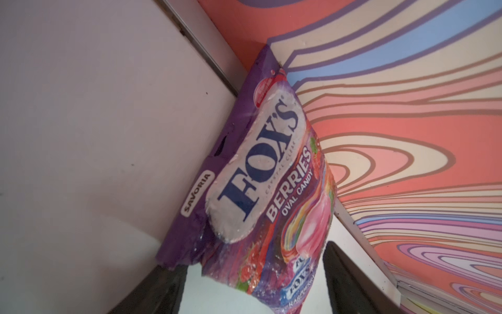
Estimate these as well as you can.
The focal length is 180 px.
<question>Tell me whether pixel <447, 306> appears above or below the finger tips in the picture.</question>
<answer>Pixel <447, 306> appears below the finger tips in the picture.</answer>
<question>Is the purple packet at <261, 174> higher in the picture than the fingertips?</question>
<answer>Yes.</answer>
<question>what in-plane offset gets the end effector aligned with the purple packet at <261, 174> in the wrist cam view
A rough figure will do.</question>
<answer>Just 1 centimeter right and 3 centimeters up.</answer>
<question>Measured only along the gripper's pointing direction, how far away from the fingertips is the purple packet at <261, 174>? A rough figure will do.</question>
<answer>Close to 2 centimeters.</answer>
